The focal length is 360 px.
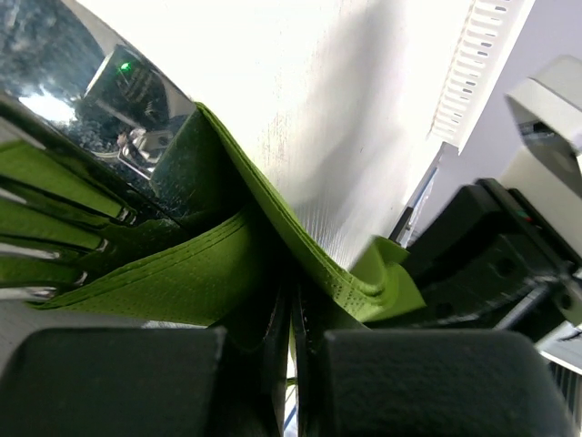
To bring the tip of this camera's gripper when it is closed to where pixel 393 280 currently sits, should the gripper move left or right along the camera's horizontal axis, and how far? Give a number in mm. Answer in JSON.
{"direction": "right", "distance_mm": 54}

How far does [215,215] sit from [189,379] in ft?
0.253

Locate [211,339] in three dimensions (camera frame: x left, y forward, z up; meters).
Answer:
(0.008, 0.035, -0.011)

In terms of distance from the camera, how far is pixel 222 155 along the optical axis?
97 mm

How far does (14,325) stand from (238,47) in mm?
75

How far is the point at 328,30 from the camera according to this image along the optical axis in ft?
0.380

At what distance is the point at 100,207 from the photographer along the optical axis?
7.3 cm

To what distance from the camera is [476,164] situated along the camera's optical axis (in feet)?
2.217

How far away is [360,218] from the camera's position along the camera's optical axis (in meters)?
0.306

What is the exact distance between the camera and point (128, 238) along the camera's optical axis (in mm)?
81

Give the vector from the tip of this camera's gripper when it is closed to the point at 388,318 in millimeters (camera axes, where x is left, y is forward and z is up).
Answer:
(-51, 34, -31)

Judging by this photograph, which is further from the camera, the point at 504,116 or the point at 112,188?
the point at 504,116

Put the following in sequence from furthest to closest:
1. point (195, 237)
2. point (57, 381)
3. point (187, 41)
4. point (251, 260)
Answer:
point (251, 260)
point (195, 237)
point (187, 41)
point (57, 381)

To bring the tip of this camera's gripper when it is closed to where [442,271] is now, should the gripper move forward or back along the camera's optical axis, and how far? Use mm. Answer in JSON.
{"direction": "forward", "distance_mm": 35}

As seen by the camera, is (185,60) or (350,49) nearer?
(185,60)

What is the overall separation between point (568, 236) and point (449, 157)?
0.582m

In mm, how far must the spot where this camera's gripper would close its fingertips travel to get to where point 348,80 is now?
82

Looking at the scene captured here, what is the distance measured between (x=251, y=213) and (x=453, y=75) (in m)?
0.341

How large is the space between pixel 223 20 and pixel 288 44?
2.9cm

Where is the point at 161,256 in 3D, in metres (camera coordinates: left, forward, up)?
(0.032, 0.086, -0.008)

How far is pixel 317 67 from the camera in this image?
0.122 meters

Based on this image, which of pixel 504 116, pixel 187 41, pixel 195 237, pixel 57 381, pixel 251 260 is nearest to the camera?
pixel 57 381

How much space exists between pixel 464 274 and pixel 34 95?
0.170 meters

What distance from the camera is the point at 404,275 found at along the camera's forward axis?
0.187m

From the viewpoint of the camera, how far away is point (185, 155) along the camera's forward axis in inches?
3.39

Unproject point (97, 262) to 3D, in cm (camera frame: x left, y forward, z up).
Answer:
(4.3, 7.7, -0.8)

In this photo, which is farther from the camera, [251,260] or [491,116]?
[491,116]
